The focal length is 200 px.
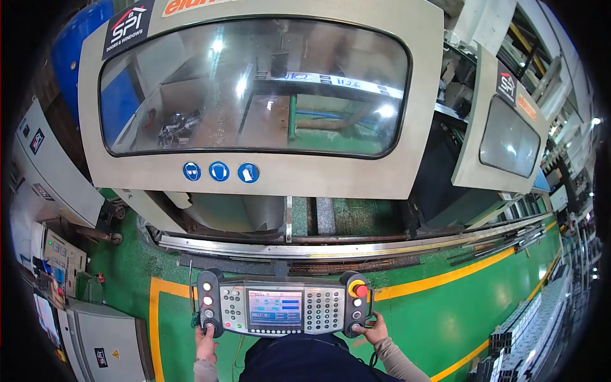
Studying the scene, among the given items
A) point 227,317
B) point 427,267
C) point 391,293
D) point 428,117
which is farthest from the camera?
point 427,267

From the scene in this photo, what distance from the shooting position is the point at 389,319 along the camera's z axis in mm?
1311

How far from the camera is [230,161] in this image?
1.206 feet

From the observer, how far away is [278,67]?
2.022ft

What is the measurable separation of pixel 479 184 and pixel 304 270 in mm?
1150

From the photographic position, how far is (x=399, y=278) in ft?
4.96

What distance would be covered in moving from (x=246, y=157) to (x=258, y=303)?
16.69 inches

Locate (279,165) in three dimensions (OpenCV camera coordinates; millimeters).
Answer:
(-63, -55, 389)

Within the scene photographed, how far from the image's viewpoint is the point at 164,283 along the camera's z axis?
1.24 metres

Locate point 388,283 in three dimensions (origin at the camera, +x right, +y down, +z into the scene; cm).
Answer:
(67.2, 78.4, 147.8)

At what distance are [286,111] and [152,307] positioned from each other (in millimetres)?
1936

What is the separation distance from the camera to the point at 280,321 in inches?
19.77

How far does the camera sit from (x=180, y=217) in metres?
0.96

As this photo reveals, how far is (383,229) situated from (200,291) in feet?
5.61

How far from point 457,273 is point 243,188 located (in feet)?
6.95

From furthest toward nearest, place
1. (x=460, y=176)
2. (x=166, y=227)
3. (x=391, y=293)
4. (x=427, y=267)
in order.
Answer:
(x=427, y=267), (x=391, y=293), (x=166, y=227), (x=460, y=176)

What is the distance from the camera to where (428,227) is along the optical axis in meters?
1.16

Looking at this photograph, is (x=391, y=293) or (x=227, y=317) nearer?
(x=227, y=317)

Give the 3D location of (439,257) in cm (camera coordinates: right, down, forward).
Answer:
(138.0, 69.1, 168.4)

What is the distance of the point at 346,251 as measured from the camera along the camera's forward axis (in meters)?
1.09

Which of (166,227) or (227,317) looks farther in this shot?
(166,227)

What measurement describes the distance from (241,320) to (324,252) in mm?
659
